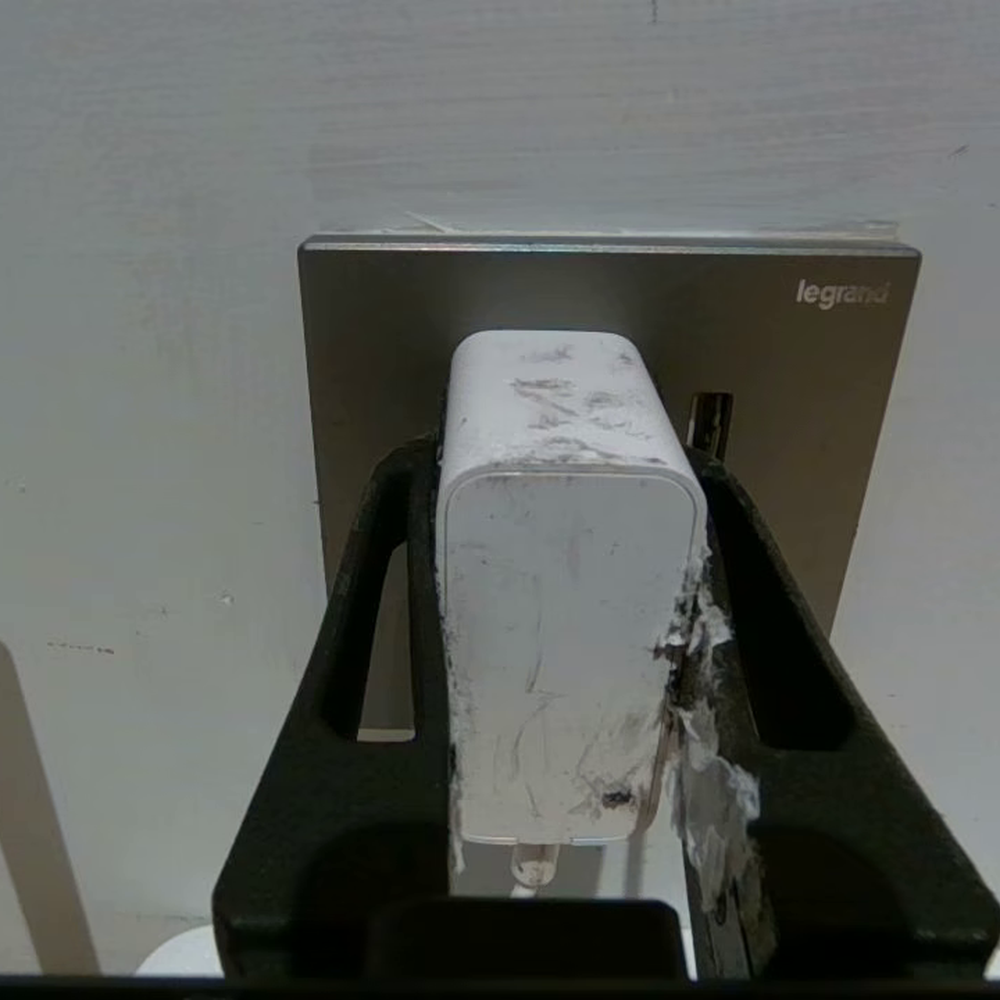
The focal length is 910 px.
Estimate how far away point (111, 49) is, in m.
0.13
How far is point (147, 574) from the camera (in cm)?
16.9
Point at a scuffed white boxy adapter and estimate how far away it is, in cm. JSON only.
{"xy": [571, 497], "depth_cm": 9.8}
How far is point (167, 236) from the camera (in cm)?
14.0
